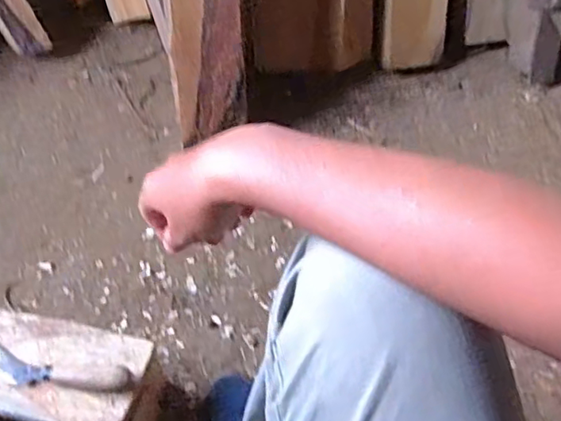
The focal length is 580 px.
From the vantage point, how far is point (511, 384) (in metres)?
0.365

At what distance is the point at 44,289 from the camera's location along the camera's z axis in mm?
874

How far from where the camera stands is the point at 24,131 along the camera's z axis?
3.514ft

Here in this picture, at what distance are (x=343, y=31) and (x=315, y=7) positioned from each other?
68 mm

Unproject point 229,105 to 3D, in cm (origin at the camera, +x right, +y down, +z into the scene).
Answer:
(-8.7, -18.1, 100.0)

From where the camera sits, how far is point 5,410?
0.660 meters

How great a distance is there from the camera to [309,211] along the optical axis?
33.0cm

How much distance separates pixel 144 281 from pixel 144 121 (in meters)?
0.353

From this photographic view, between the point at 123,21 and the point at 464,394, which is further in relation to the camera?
the point at 123,21

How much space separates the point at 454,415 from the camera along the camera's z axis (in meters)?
0.324

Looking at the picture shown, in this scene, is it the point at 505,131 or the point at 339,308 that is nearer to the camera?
the point at 339,308

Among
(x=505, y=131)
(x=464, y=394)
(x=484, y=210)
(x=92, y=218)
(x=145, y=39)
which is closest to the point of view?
(x=484, y=210)

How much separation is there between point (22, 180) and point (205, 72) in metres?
0.367

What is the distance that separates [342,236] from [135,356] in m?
0.447

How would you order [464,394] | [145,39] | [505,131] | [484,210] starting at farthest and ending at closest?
[145,39]
[505,131]
[464,394]
[484,210]

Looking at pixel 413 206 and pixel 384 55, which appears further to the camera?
pixel 384 55

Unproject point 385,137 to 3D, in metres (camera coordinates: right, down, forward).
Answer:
(0.197, -0.138, 1.100)

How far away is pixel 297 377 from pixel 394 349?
0.067 m

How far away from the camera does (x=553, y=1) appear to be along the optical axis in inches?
43.14

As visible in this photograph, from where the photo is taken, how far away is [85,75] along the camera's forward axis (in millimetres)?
1170

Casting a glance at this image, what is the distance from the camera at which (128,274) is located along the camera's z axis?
89.9 centimetres

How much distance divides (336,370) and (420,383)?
4.7cm

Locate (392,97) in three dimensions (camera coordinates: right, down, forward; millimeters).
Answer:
(226, -229, 1180)
